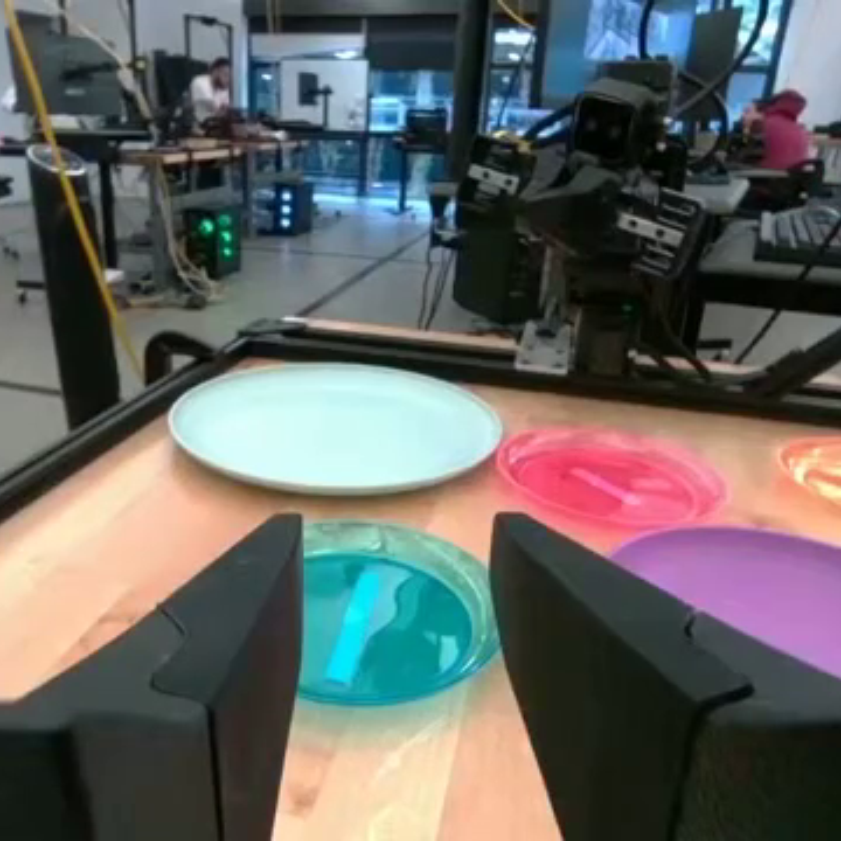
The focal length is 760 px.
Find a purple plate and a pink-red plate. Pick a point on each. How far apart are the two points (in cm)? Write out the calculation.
Purple plate: at (832, 606), depth ≈ 41.1 cm
Pink-red plate: at (610, 477), depth ≈ 55.7 cm
Offset in the image plane ≈ 9.2 cm
Depth offset = 55.7 - 41.1 = 14.6 cm
Straight-line distance = √(offset in the image plane² + depth offset²) = √(9.2² + 14.6²) = 17.3 cm
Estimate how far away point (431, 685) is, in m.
0.34
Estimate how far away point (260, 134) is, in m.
5.67
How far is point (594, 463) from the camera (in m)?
0.58
